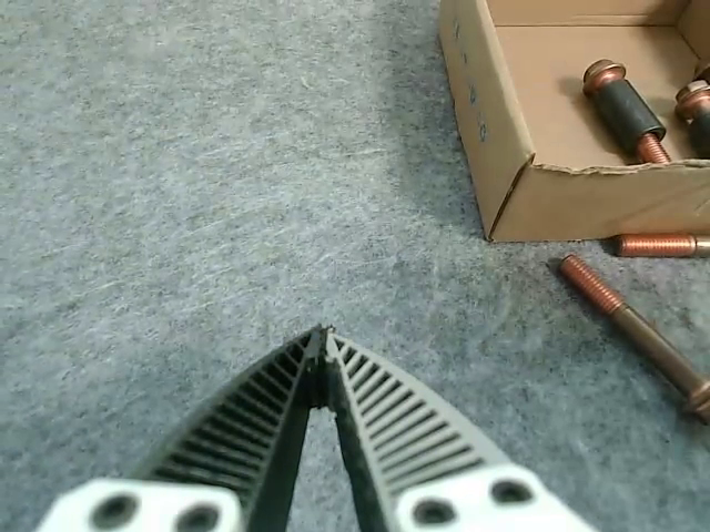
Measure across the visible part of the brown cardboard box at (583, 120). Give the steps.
Actual span ≈ 11.3 cm
Edges: (457, 120), (679, 120)
Span in the image = 679 - 457 = 222 px
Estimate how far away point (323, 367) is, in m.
0.12
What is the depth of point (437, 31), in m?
0.29
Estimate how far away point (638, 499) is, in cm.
16.2
